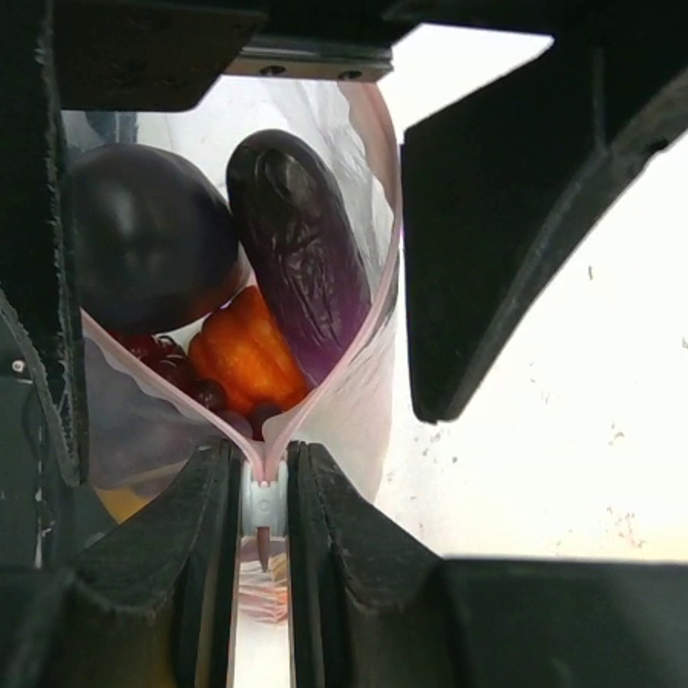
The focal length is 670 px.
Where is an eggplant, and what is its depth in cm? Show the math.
Pixel: (284, 192)
Edges: (254, 270), (353, 234)
Apparent size = √((353 − 254)² + (270 − 234)²) = 105 px
True size ≈ 3.8 cm
Depth = focal length × true size / apparent size = 670 × 3.8 / 105 = 24.2 cm
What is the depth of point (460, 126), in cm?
15.2
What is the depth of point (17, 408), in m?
0.444
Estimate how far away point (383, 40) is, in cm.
15.1
